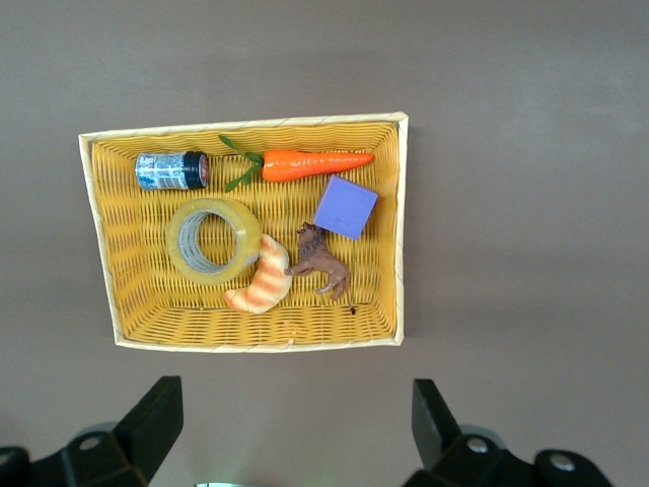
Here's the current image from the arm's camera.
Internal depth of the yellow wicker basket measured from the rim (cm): 6.4 cm
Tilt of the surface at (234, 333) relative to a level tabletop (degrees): 64 deg
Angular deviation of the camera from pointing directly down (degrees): 12 deg
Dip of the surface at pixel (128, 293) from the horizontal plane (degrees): 71 deg
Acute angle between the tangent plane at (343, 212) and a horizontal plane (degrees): 1 deg
